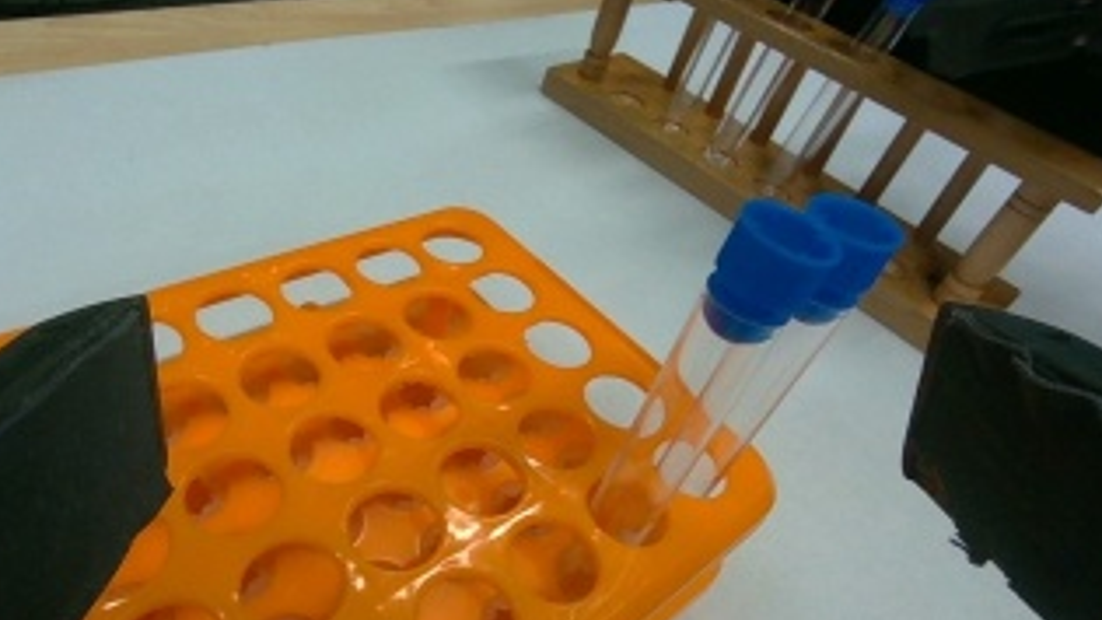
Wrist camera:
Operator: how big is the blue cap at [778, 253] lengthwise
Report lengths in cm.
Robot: 2.3 cm or so.
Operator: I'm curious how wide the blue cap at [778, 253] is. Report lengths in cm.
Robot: I'd put it at 1.5 cm.
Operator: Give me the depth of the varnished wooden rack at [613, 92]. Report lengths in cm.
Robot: Around 40.3 cm.
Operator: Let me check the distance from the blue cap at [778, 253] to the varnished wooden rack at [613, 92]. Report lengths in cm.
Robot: Best guess: 31.1 cm.
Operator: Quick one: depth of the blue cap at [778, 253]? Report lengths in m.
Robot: Estimated at 0.112 m.
